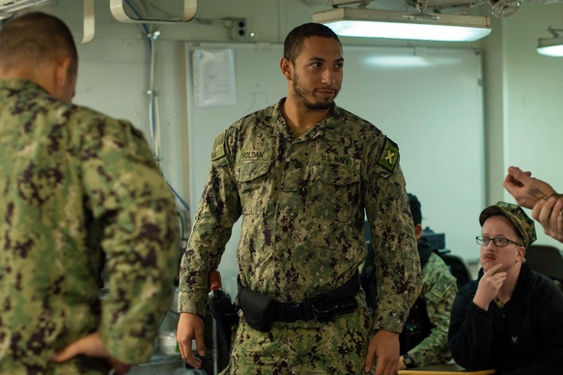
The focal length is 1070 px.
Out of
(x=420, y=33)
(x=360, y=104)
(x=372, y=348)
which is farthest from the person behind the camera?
(x=360, y=104)

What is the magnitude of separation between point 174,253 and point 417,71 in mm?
5225

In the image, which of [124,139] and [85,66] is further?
[85,66]

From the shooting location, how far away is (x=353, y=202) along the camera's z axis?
3386 millimetres

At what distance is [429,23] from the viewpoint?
5.62 metres

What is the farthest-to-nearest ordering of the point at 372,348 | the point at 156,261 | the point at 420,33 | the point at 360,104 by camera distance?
1. the point at 360,104
2. the point at 420,33
3. the point at 372,348
4. the point at 156,261

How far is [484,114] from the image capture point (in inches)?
294

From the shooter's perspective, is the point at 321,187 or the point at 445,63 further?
the point at 445,63

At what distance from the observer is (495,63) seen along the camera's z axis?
24.1 ft

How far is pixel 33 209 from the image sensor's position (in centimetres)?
211

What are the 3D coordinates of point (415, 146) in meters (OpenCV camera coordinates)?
(0.90, -0.28, 7.11)

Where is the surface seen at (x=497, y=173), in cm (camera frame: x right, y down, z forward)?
(151, -10, 737)

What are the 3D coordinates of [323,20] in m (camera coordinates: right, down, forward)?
(0.22, -0.84, 5.40)

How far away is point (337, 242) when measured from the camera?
332 centimetres

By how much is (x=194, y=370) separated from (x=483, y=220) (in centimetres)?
217

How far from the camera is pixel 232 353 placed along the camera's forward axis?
3.41 metres

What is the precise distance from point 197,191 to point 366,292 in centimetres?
155

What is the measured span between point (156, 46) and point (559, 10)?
286cm

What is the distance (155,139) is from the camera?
6278mm

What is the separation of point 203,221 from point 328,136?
507 millimetres

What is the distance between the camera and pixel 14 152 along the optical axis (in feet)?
6.99

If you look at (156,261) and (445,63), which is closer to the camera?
(156,261)

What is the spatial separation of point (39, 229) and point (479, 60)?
5.67 m
